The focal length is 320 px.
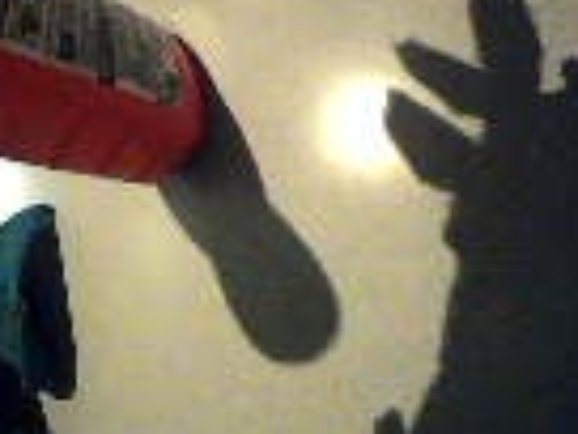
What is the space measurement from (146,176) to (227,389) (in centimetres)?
9.0

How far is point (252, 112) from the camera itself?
0.391 ft

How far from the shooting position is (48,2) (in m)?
0.063

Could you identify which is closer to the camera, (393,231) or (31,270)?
(393,231)

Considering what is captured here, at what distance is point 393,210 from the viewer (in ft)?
0.317

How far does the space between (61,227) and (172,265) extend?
118 mm

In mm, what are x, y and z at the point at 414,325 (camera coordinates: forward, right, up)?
(94, 37, -33)

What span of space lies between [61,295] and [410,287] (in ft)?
0.692

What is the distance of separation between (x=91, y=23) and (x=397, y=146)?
108mm

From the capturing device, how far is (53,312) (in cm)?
17.9

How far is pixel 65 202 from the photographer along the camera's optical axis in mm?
188

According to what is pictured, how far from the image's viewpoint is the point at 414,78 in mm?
92

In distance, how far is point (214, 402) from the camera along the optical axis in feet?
0.412

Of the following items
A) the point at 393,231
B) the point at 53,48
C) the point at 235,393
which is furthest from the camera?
the point at 235,393

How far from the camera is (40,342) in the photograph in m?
0.163

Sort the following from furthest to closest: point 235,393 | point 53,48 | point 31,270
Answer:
point 31,270, point 235,393, point 53,48

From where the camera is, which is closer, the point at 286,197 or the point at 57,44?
the point at 57,44

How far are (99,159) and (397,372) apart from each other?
0.115 metres

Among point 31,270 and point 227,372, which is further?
point 31,270

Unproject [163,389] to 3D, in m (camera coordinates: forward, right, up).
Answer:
(0.139, -0.055, -0.085)

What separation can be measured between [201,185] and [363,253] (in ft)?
0.231

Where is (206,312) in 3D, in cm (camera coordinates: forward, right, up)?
(12.8, -3.2, -4.0)

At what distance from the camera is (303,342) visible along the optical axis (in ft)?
0.359
